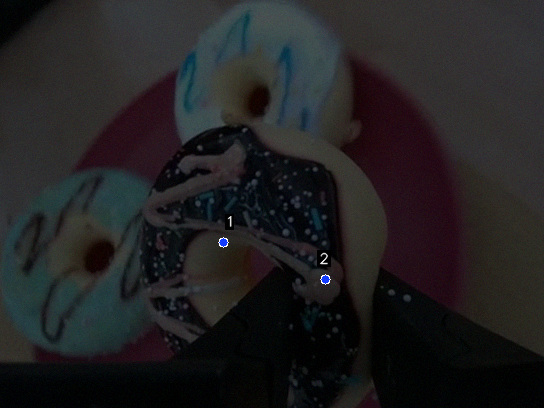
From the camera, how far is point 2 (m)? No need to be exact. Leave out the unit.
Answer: 0.08
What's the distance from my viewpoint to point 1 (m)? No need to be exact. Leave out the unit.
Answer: 0.10
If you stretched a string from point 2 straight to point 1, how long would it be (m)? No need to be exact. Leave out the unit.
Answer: 0.03
